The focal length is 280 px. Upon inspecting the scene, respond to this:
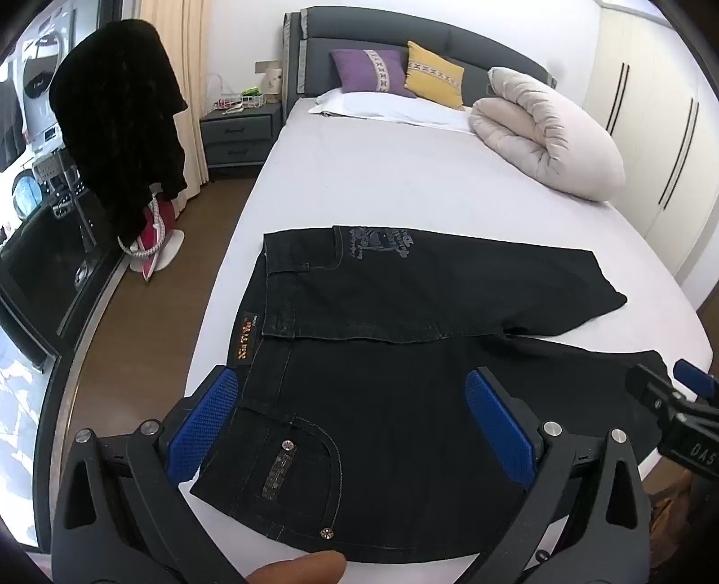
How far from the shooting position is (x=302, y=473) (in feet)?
0.68

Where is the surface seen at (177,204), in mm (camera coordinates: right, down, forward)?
(-843, -430, 1113)

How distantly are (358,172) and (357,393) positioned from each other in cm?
52.8

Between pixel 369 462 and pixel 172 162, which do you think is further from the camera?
pixel 172 162

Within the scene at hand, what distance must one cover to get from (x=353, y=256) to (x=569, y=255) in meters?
0.51

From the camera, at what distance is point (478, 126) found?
3.461ft

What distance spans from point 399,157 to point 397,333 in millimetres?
608

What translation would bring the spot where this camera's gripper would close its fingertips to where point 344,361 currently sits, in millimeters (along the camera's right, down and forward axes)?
(-7, 38, 159)

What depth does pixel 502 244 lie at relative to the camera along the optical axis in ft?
1.58

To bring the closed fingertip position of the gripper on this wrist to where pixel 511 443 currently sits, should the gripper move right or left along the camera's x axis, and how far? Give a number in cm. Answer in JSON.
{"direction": "right", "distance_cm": 5.1}

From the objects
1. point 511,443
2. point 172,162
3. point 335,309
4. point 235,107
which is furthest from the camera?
point 235,107

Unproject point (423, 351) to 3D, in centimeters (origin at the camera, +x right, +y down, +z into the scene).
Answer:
(8.2, 6.6, 30.7)

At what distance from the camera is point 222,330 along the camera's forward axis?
12.34 inches

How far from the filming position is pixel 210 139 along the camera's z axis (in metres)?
1.21

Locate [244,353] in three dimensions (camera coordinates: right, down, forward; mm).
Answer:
(-117, 66, 284)

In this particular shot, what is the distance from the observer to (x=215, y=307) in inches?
13.35

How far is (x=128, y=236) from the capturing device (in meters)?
0.75

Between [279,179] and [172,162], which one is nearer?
[279,179]

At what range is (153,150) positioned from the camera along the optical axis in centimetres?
71.5

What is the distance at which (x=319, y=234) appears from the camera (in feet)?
1.41

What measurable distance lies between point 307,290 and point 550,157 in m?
0.98

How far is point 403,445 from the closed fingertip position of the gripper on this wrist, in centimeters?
15.8

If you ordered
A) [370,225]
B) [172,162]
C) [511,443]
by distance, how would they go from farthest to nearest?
1. [172,162]
2. [370,225]
3. [511,443]

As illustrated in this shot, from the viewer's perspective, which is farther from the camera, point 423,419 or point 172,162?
point 172,162

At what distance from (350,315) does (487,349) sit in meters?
0.18

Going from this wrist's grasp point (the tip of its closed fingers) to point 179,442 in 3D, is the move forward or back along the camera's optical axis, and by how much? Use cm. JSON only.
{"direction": "back", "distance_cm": 6.7}

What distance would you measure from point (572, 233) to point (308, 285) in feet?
2.41
